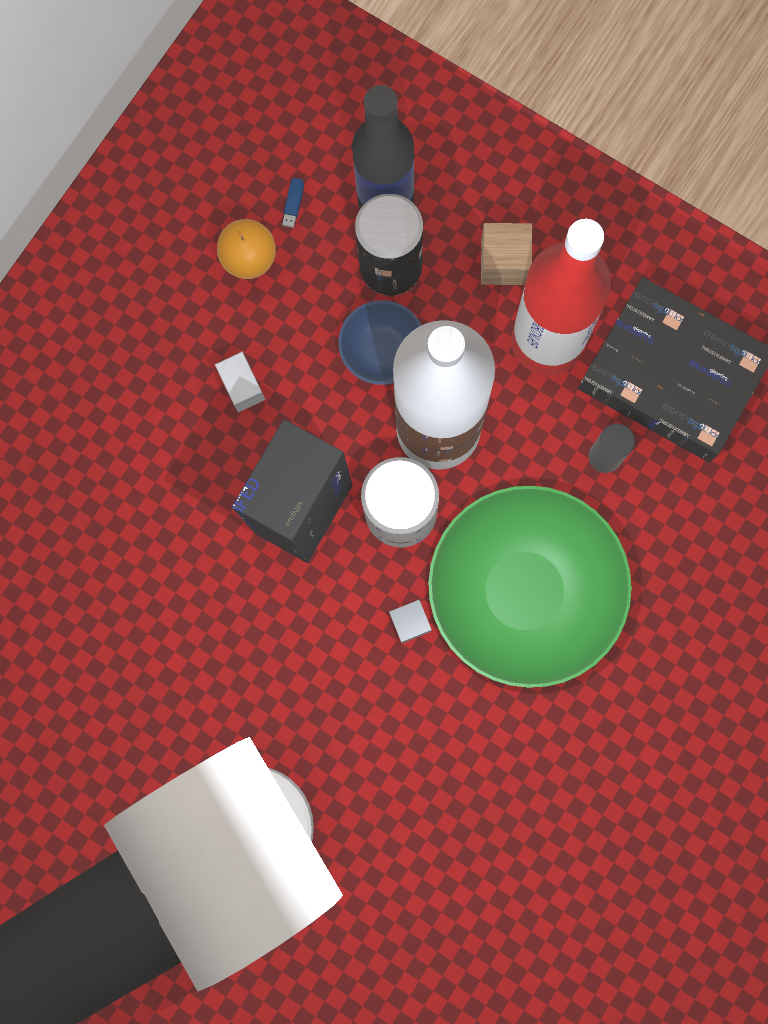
1. How far is the can at [389, 244] from where the picture was taken? Report lengths in m.
Maybe 1.24 m.
2. Which has the larger distance to the camera, the spot at [377, 340] or the box at [294, 491]?
The spot at [377, 340], by depth.
3. Camera-to-cylinder at [611, 448] range? Report lengths in m.
The cylinder at [611, 448] sits about 1.25 m away.
4. In three-dimensional space, how far apart are the box at [294, 491] and the cylinder at [611, 448]? Report lengths in m.
That's roughly 0.32 m.
5. How far away does the spot at [466, 640] sit from the point where this was shot? Report lengths in m.
Roughly 1.28 m from the viewpoint.
6. depth of the spot at [489, 553]
Report lengths in m.
Roughly 1.31 m.
